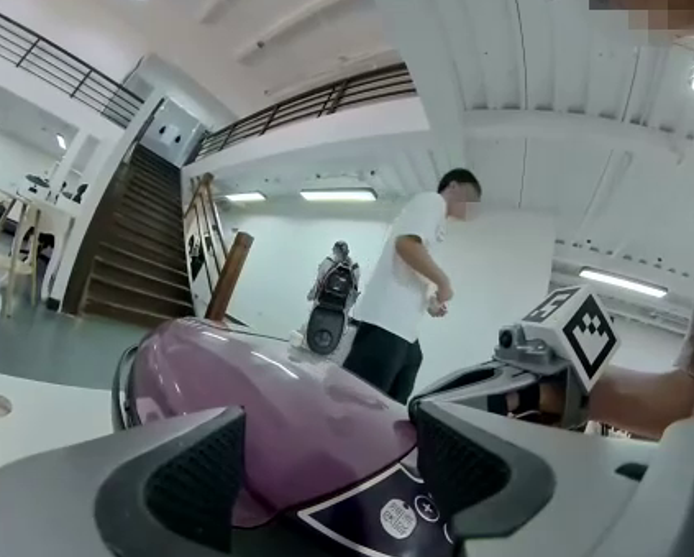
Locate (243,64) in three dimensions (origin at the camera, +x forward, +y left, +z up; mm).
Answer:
(5281, 2723, 5912)

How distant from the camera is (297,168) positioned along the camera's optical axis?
11.060 feet

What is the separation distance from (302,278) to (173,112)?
663.0cm

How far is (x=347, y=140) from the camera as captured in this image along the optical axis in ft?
7.192

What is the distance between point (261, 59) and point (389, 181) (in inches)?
221.21

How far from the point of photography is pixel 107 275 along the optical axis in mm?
1835

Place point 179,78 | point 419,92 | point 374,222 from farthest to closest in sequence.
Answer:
1. point 179,78
2. point 374,222
3. point 419,92

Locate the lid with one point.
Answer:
(299, 411)

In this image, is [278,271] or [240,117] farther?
[240,117]

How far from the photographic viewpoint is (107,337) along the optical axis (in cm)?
138.3

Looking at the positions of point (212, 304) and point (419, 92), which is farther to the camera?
point (212, 304)

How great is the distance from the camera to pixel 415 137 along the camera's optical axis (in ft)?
6.107

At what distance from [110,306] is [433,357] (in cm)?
320.7

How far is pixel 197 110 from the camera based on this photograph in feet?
18.379

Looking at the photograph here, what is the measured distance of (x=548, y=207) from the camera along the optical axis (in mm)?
2262

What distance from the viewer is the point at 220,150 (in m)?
4.172

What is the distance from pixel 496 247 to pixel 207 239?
3654 millimetres

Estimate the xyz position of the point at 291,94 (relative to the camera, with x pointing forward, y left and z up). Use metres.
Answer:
(5.589, 1.391, 4.850)
